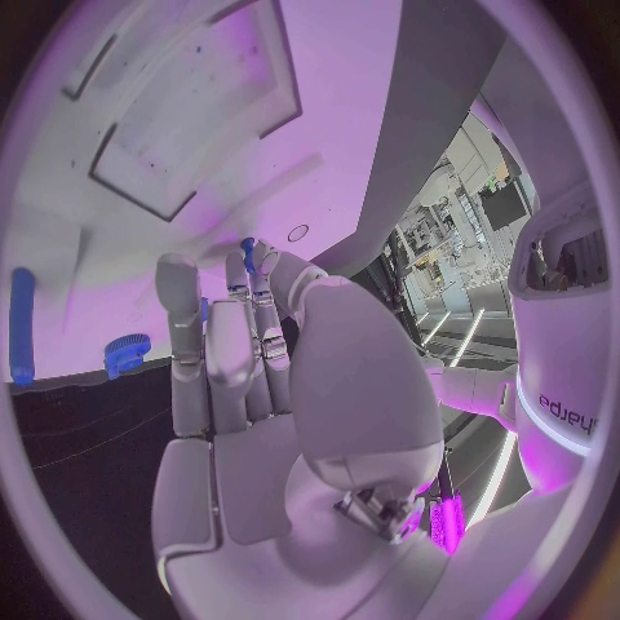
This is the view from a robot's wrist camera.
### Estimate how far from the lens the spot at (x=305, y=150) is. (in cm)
It's 8.9 cm away.

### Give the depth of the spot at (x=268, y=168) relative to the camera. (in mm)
Around 86 mm.

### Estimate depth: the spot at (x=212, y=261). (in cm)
13.1 cm from the camera.

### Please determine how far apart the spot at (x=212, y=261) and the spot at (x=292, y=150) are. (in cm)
Looks like 9.4 cm.

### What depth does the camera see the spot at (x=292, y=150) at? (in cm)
It's roughly 8.4 cm from the lens.

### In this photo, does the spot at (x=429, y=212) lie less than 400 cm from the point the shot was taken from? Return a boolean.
True

